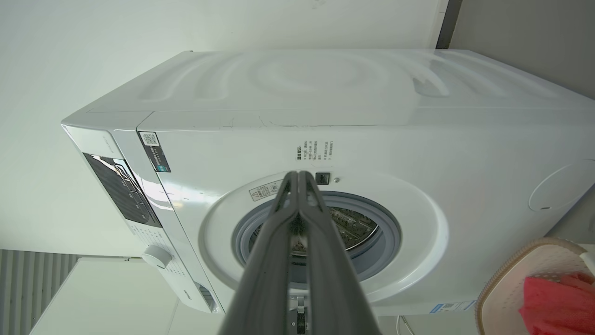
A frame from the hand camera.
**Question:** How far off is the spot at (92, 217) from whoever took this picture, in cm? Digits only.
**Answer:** 120.7

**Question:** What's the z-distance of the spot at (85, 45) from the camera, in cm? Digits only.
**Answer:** 75.0

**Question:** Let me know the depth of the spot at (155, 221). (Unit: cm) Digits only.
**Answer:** 39.9

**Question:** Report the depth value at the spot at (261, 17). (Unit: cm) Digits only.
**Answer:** 72.9

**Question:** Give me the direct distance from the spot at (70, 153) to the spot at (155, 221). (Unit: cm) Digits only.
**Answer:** 95.3

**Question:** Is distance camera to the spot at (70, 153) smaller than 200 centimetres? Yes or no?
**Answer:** Yes

